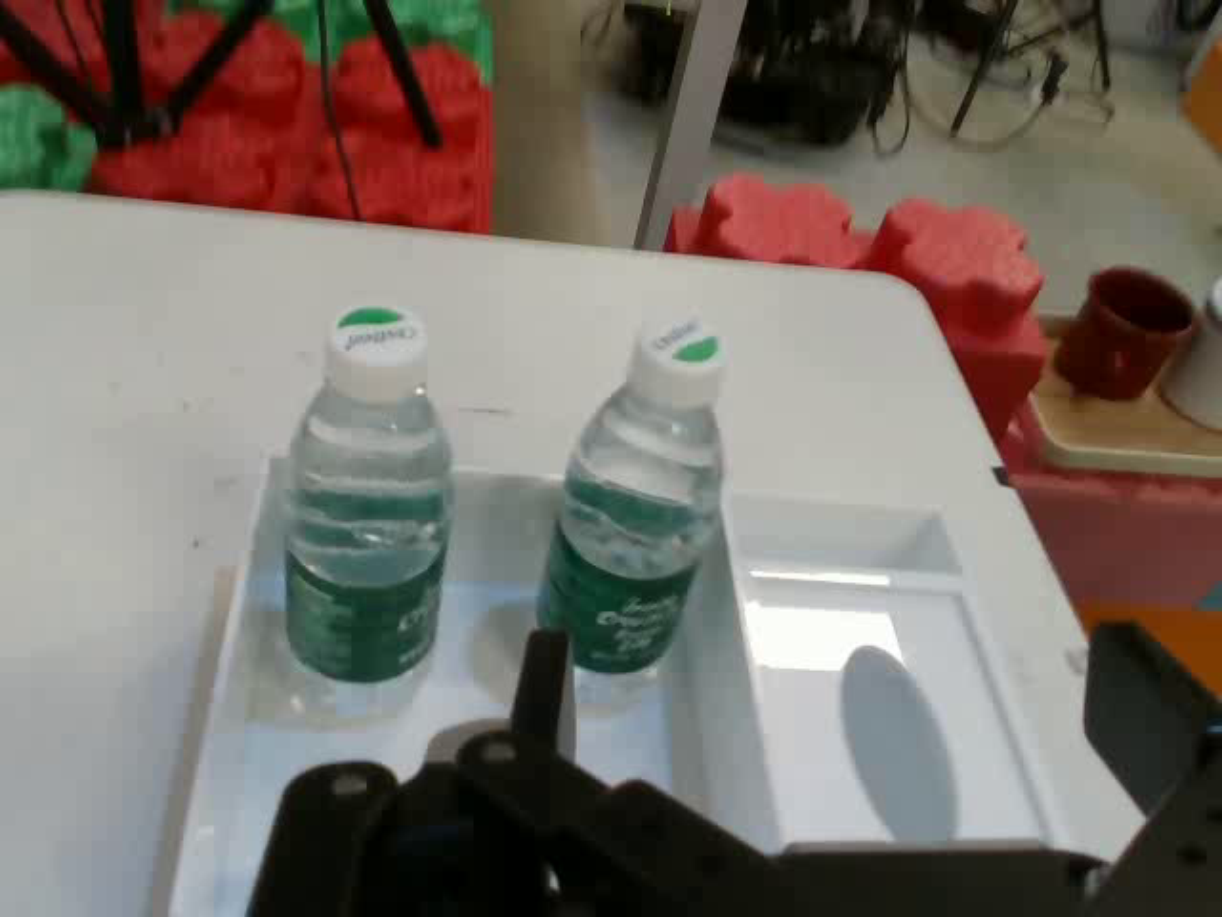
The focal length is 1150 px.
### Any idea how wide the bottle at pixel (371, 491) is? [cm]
about 5.6 centimeters

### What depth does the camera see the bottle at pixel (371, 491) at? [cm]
about 38.9 centimeters

